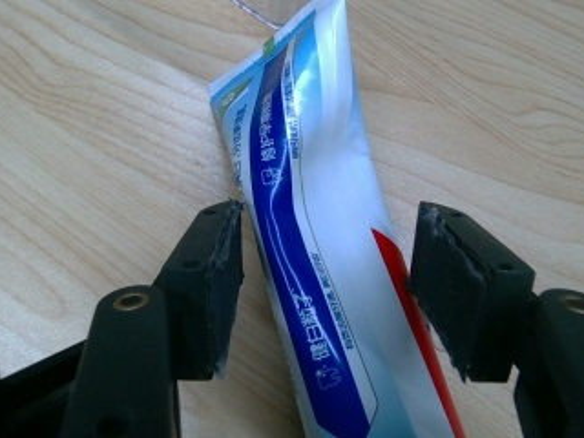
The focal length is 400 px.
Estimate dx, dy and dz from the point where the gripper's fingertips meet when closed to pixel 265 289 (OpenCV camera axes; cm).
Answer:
(-1.8, 1.6, 1.4)

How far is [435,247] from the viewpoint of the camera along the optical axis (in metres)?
0.09

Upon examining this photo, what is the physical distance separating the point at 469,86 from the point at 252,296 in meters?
0.12

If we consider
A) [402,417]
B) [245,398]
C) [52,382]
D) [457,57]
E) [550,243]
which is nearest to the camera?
[52,382]

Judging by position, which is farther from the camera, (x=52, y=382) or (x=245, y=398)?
(x=245, y=398)

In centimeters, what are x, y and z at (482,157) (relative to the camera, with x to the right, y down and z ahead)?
(7.3, -2.3, 15.0)

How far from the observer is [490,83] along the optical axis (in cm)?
16.1

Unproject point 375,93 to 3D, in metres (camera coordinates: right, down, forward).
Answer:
(0.032, -0.048, 0.153)

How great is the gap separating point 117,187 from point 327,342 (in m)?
0.09

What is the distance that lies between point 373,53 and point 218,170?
80mm

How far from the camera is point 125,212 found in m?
0.13

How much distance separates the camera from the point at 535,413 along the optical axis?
63 mm

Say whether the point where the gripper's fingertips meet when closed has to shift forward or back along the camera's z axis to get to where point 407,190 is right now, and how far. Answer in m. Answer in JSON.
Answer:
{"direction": "forward", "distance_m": 0.030}

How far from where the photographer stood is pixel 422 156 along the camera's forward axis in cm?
14.7

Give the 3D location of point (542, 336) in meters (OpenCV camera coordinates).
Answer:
(0.040, 0.019, 0.062)

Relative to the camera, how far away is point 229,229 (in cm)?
9.0

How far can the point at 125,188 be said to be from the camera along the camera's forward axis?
13.1 cm

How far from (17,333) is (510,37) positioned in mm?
215

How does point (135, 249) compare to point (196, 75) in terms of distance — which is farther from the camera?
point (196, 75)

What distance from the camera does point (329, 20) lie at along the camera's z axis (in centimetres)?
10.4

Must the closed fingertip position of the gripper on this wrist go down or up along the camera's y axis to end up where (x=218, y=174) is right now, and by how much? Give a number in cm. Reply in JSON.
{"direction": "up", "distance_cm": 2.2}

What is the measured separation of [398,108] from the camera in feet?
0.50

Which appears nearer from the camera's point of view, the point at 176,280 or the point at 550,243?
the point at 176,280

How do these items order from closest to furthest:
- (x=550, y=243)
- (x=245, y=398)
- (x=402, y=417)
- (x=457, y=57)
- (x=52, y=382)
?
(x=52, y=382) → (x=402, y=417) → (x=245, y=398) → (x=550, y=243) → (x=457, y=57)

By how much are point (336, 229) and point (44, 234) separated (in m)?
0.09

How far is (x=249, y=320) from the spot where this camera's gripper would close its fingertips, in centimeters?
3.6
